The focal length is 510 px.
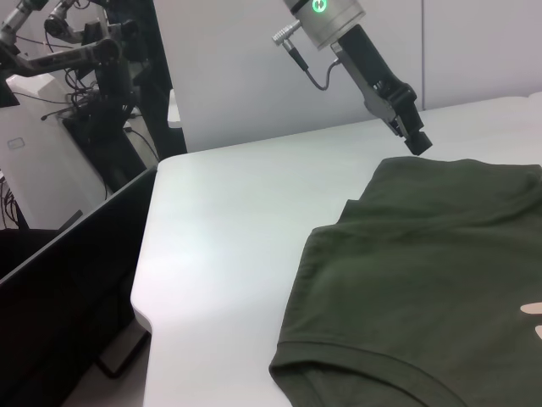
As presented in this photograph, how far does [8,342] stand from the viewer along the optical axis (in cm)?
54.1

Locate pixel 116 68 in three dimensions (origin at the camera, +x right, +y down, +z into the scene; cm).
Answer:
(-44.2, -38.1, 143.1)

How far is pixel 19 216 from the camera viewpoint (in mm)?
1796

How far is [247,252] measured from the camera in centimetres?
51.8

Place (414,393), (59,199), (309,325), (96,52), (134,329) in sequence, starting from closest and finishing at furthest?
1. (414,393)
2. (309,325)
3. (134,329)
4. (96,52)
5. (59,199)

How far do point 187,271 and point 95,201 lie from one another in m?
1.342

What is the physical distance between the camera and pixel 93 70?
1.519 m

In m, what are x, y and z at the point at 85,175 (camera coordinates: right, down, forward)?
(-0.624, -0.101, 1.694)

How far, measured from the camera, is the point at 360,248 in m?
0.484

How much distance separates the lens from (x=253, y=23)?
2.483 ft

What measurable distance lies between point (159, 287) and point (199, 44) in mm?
421

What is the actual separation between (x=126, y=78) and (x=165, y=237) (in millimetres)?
1028

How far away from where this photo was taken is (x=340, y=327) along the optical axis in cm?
39.2

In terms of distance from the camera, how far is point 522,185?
0.542m

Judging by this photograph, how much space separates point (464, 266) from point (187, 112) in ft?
1.694

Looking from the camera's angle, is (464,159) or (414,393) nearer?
(414,393)

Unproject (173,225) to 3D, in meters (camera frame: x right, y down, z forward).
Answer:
(-0.120, 0.022, 0.595)

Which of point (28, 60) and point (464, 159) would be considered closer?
point (464, 159)

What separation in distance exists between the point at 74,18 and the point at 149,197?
1.316 m

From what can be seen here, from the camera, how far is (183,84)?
790mm

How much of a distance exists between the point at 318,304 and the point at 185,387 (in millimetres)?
121

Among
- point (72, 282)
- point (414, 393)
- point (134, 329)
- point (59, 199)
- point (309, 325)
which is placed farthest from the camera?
point (59, 199)
